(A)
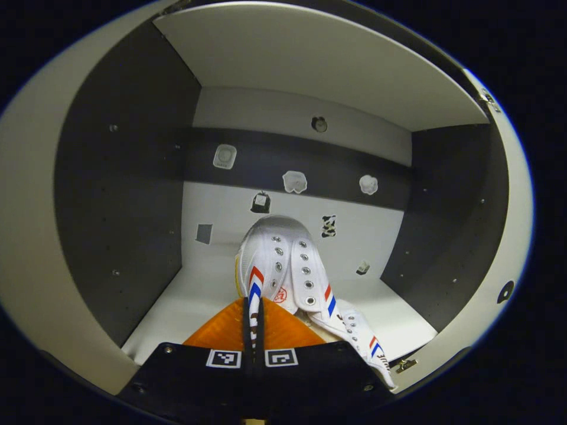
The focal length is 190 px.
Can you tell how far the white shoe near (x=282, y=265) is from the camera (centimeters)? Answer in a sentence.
The z-distance from the camera to the white shoe near (x=282, y=265) is 15.9 cm.
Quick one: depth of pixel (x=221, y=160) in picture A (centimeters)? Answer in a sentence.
From the look of it, pixel (x=221, y=160) in picture A is 34.1 cm from the camera.
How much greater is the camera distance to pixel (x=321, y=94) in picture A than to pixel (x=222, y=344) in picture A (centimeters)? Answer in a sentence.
Seen from the camera, pixel (x=321, y=94) in picture A lies further off than pixel (x=222, y=344) in picture A by about 25.0 cm.
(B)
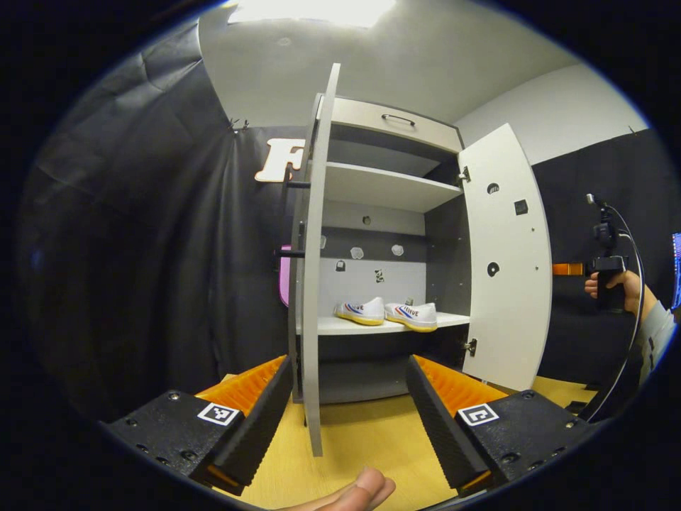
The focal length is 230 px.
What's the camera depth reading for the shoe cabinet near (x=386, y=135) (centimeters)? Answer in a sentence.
The camera sees the shoe cabinet near (x=386, y=135) at a depth of 60.8 cm.
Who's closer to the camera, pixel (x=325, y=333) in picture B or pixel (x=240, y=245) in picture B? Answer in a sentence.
The nearer to the camera, of pixel (x=325, y=333) in picture B and pixel (x=240, y=245) in picture B, is pixel (x=325, y=333) in picture B.
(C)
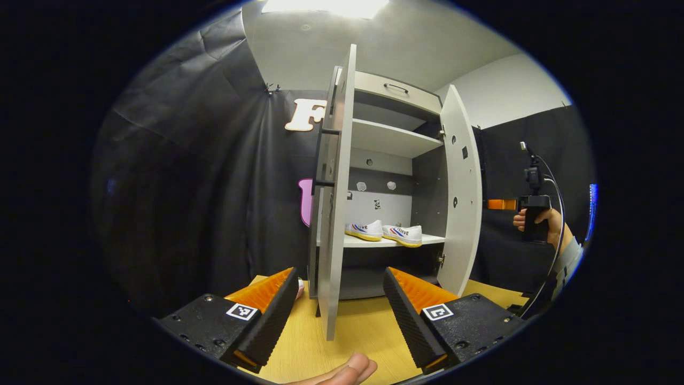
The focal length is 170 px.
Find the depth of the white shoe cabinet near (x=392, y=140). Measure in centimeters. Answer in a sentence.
Along the camera's viewing axis, the white shoe cabinet near (x=392, y=140) is 68.4 cm out.
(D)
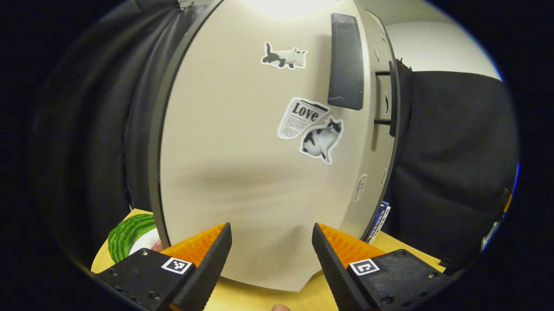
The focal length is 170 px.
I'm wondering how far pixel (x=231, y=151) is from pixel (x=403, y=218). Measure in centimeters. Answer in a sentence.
The actual distance between pixel (x=403, y=218) and pixel (x=231, y=151) is close to 129.8 cm.
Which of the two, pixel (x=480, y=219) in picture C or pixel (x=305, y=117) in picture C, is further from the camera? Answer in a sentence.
Given pixel (x=480, y=219) in picture C and pixel (x=305, y=117) in picture C, the farther one from the lens is pixel (x=305, y=117) in picture C.
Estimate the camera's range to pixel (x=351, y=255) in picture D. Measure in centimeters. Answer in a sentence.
Seen from the camera, pixel (x=351, y=255) in picture D lies at a depth of 8.2 cm.
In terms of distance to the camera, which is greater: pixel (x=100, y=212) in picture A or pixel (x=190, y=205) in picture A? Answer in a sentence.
Of pixel (x=100, y=212) in picture A and pixel (x=190, y=205) in picture A, the one farther from the camera is pixel (x=190, y=205) in picture A.
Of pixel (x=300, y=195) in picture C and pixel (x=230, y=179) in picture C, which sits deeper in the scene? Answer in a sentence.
Of the two, pixel (x=300, y=195) in picture C and pixel (x=230, y=179) in picture C, the farther is pixel (x=300, y=195) in picture C.
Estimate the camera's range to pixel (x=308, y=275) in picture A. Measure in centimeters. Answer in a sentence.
The range from the camera to pixel (x=308, y=275) in picture A is 15.7 cm.
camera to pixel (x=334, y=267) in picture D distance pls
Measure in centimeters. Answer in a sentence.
The distance between the camera and pixel (x=334, y=267) in picture D comes out to 7.5 cm.
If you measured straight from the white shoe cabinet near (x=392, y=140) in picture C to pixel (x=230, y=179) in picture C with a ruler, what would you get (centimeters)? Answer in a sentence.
As the crow flies, the white shoe cabinet near (x=392, y=140) in picture C to pixel (x=230, y=179) in picture C is 80.5 cm.
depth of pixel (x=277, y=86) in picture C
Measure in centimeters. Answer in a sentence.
Pixel (x=277, y=86) in picture C has a depth from the camera of 104.8 cm.
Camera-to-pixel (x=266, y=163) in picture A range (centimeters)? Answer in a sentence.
The camera is separated from pixel (x=266, y=163) in picture A by 36.1 cm.
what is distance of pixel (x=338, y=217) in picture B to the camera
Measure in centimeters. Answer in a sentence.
The camera sees pixel (x=338, y=217) in picture B at a depth of 82.7 cm.
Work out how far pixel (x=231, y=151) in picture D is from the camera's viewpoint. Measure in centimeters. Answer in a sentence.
Pixel (x=231, y=151) in picture D has a depth from the camera of 12.9 cm.
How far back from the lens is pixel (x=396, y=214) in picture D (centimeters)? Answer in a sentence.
Looking through the camera, pixel (x=396, y=214) in picture D is about 90.5 cm away.
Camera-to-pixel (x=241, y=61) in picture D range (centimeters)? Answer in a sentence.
The distance from the camera to pixel (x=241, y=61) in picture D is 11.4 cm.
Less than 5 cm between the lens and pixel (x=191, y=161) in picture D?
nope
